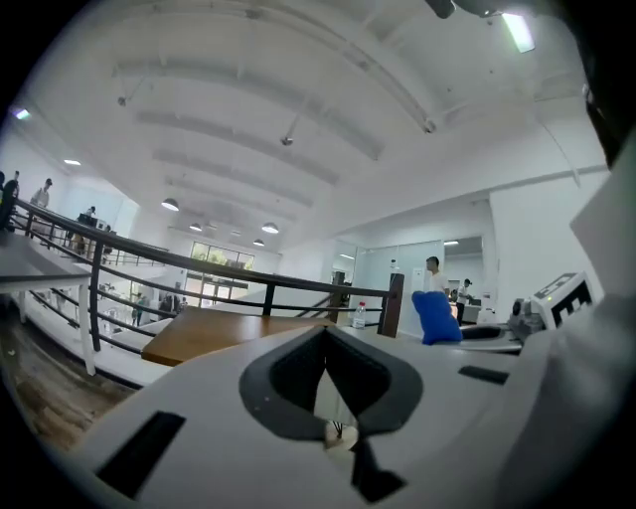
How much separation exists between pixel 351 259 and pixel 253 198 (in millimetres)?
3762

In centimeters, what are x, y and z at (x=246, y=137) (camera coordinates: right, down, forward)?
(-155.7, -247.0, 254.6)

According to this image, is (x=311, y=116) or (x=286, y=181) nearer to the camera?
(x=311, y=116)

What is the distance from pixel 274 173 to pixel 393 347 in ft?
14.083

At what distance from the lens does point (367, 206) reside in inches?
104.23

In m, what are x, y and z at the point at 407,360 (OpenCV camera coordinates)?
(0.040, 0.048, 0.054)

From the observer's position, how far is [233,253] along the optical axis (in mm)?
5516

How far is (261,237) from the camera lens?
5901mm

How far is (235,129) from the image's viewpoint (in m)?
2.318

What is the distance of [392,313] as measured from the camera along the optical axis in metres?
1.824

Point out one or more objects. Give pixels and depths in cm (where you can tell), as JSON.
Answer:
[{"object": "blue cloth", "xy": [435, 318], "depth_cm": 13.9}, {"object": "brown wooden desk", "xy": [215, 333], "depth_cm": 51.5}, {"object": "black metal railing", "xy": [179, 266]}, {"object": "white ceiling", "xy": [298, 109]}, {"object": "white shirt", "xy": [433, 276]}, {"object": "small clear plastic bottle", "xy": [360, 316]}]

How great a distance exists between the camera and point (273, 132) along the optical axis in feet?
7.987

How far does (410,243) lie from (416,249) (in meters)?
0.228

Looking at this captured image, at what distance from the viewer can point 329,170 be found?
3381 mm

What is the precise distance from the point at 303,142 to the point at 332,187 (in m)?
1.501

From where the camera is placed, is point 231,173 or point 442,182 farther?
point 231,173

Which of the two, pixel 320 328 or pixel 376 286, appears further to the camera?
pixel 376 286

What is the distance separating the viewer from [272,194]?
431.6 centimetres
